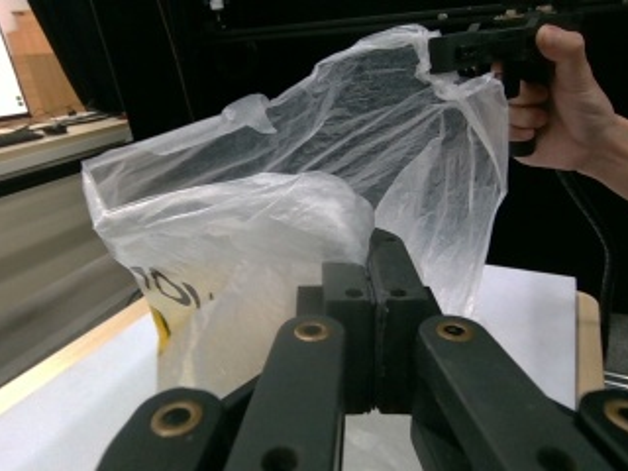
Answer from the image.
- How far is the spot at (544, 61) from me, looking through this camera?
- Estimated at 0.312 m.
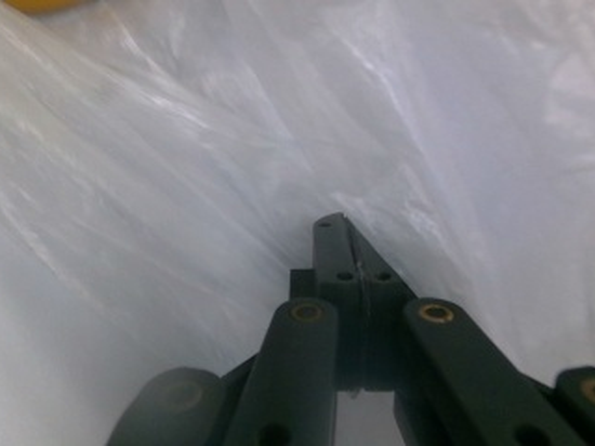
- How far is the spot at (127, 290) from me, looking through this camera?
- Estimated at 0.137 m.
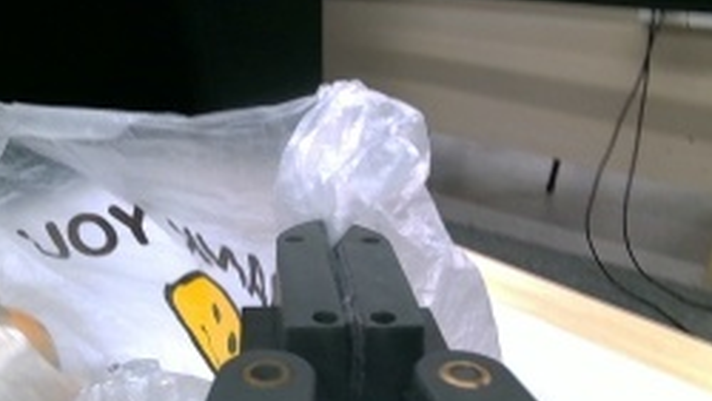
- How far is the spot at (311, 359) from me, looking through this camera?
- Estimated at 0.081 m.
